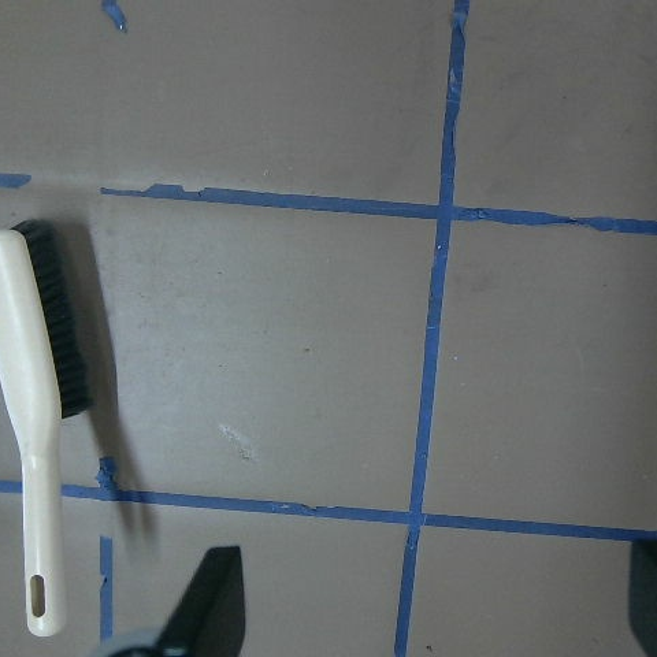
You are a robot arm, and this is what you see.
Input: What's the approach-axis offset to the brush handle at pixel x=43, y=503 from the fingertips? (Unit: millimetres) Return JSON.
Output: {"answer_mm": 266}
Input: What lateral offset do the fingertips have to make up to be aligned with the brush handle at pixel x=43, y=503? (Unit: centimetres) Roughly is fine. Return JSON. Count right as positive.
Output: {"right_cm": -25}
